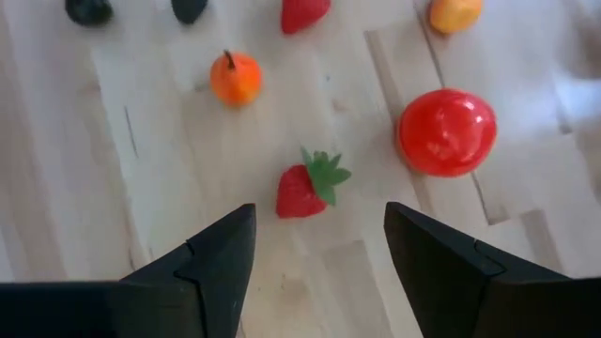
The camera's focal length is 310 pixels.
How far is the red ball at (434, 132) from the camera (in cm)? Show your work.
Actual size ≈ 5.4 cm
Endpoints: (397, 132), (496, 132)
Size in the image = 496 − 397 = 99 px
Distance from the camera = focal length × actual size / size in the image = 310 × 5.4 / 99 = 16.9 cm
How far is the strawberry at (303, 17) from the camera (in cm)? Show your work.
Actual size ≈ 2.5 cm
Endpoints: (282, 17), (321, 17)
Size in the image = 321 − 282 = 39 px
Distance from the camera = focal length × actual size / size in the image = 310 × 2.5 / 39 = 19.9 cm
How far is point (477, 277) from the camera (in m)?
0.061
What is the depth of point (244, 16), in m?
0.205
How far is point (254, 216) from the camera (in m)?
0.104
